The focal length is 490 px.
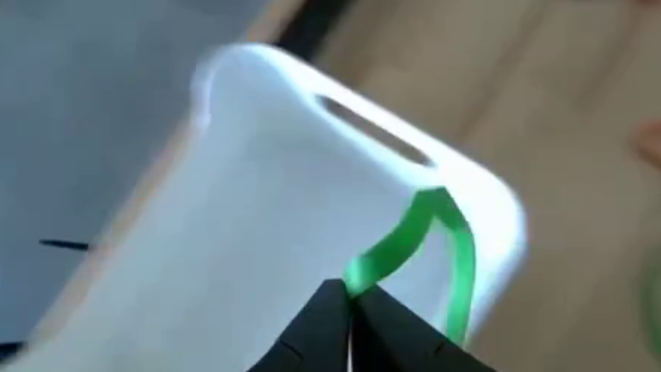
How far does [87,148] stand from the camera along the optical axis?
1.244 m

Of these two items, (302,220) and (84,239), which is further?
(84,239)

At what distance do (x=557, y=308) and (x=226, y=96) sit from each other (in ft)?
0.598

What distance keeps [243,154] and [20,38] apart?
1.437 m

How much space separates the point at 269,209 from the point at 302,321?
0.175m

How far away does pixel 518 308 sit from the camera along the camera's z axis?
23.5cm

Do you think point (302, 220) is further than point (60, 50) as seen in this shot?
No

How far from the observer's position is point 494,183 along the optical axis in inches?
6.69

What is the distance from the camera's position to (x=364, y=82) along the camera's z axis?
0.272 m

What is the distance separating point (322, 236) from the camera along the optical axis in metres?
0.248

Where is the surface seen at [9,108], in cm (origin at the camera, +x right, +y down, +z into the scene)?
(-88.6, -21.5, 130.1)

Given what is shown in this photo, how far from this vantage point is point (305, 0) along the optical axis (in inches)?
10.60

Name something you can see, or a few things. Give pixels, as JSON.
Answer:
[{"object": "green rubber band", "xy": [432, 245]}]

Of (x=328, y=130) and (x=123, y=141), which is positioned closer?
(x=328, y=130)

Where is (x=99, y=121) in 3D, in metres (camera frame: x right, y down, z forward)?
(-0.609, -0.169, 1.257)

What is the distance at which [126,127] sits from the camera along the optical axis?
1.243 m

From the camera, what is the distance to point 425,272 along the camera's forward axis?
9.47 inches

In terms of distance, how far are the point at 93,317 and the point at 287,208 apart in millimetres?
107
